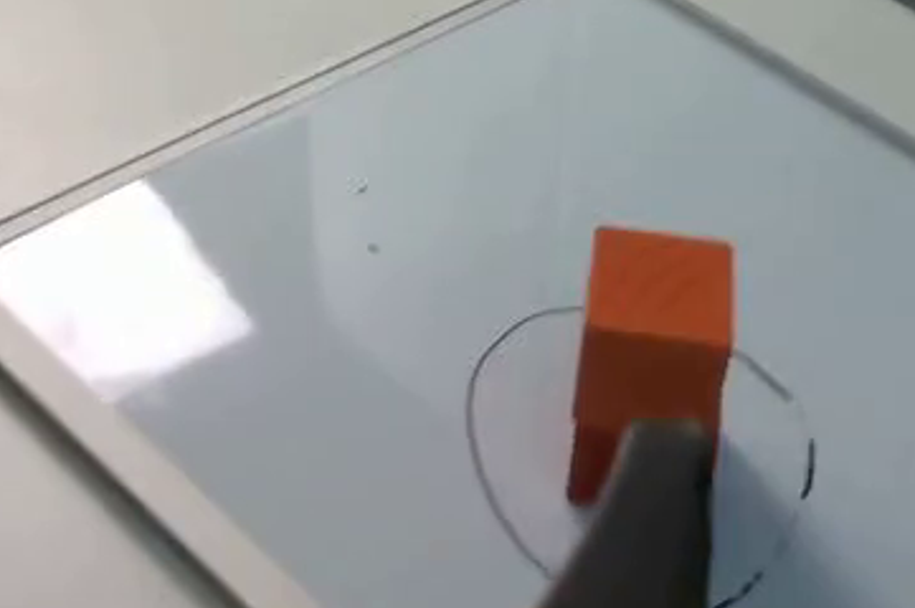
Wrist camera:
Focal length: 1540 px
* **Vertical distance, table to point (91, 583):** 0.0 inches
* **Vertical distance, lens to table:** 18.1 inches
